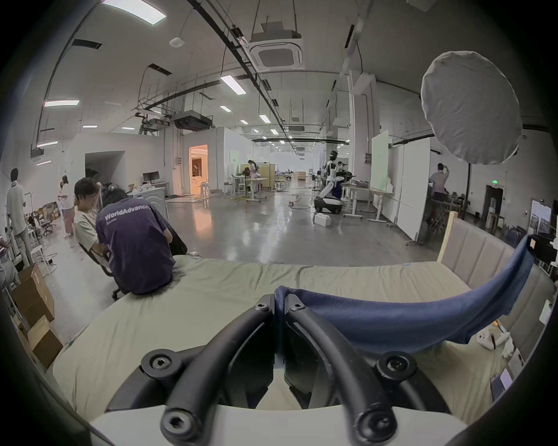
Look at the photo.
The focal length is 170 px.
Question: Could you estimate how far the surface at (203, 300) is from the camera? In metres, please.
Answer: About 0.636 m.

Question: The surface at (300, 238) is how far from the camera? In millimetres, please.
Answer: About 2592 mm.

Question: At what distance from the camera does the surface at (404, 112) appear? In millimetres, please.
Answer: About 4168 mm.

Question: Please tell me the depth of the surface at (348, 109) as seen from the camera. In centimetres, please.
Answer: About 508.9 cm.

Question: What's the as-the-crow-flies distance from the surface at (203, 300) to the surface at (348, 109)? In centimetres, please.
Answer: About 722.5 cm.

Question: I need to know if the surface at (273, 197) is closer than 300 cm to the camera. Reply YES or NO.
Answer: NO.

